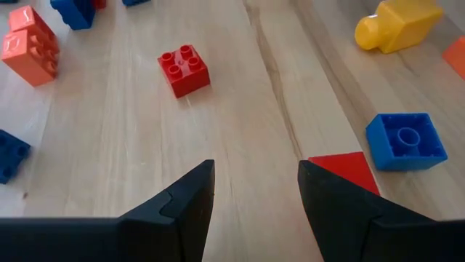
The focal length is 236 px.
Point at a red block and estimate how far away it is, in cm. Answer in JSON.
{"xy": [184, 69], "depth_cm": 18.4}
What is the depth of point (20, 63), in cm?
18.9
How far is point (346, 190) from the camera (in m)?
0.075
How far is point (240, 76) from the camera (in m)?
0.202
